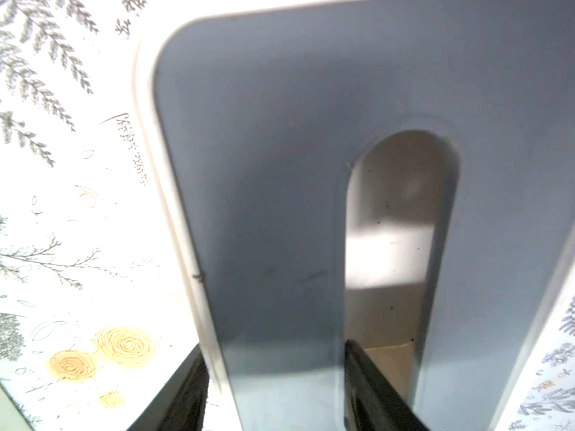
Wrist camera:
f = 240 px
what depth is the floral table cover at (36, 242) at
11.7 cm.
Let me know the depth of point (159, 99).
4.9 cm.
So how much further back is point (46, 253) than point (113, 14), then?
3.1 cm.
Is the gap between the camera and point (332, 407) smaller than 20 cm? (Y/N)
Y.
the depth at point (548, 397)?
21.8 cm.
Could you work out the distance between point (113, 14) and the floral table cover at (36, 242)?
11.0 cm.
